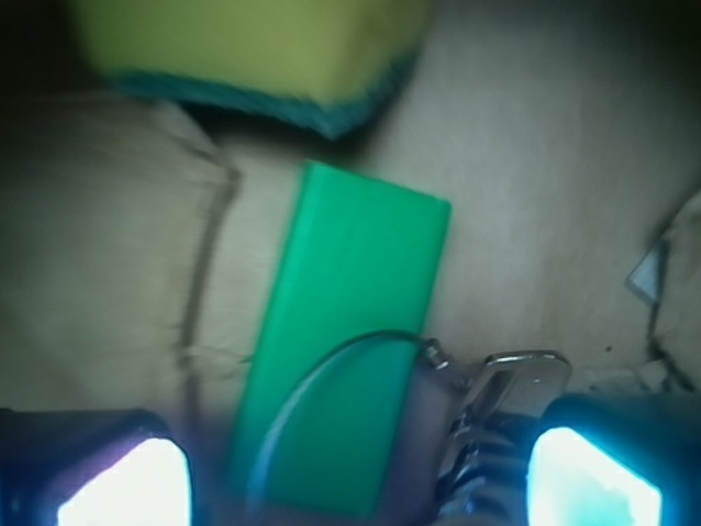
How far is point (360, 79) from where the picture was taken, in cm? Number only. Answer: 7.3
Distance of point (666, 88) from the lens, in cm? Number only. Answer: 10.1
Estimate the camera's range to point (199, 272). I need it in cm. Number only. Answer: 9.5
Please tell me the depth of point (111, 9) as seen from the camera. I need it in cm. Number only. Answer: 7.0
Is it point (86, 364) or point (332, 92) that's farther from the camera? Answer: point (86, 364)
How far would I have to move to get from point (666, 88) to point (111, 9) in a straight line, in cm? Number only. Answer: 11.4
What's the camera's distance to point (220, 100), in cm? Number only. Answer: 7.8
